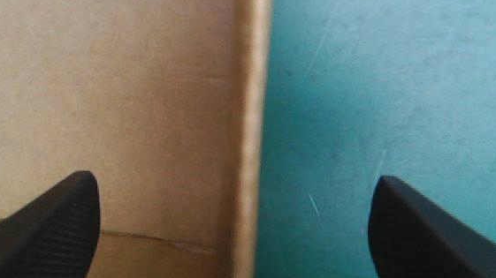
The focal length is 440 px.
Fingertips: closer than 50 mm to the teal-green cover at (392, 63)? Reply YES or NO.
Answer: NO
